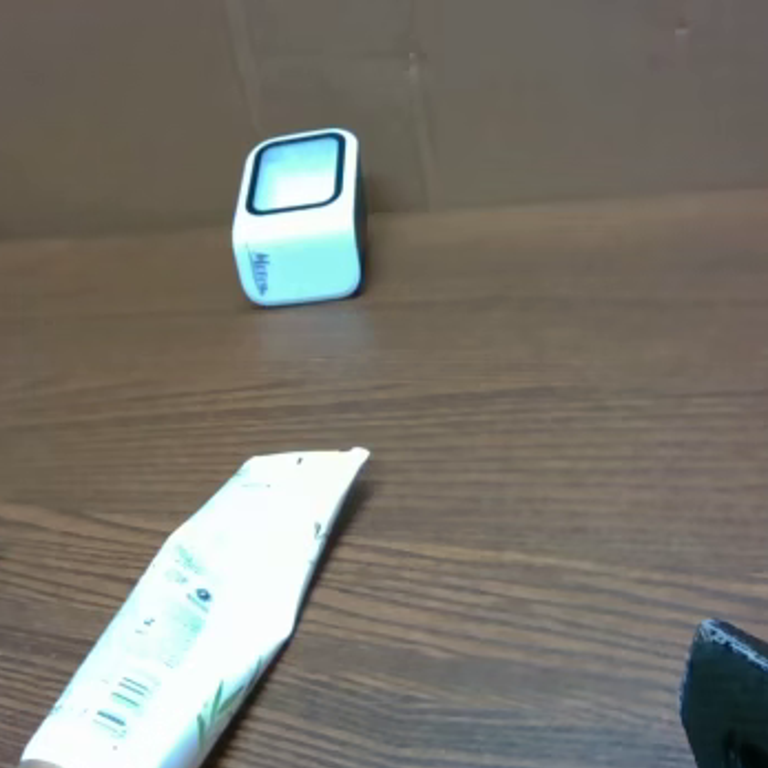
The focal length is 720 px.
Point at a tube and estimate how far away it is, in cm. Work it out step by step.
Position in the image: (198, 631)
Opposite edges: (133, 588), (259, 674)
Size in pixels = sqrt((259 - 133)^2 + (674 - 588)^2) = 153 px
Real size: about 5.9 cm
Depth = focal length * real size / size in pixels = 720 * 5.9 / 153 = 27.8 cm
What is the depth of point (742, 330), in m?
0.405
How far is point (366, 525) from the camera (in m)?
0.341
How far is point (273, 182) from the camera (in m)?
0.534
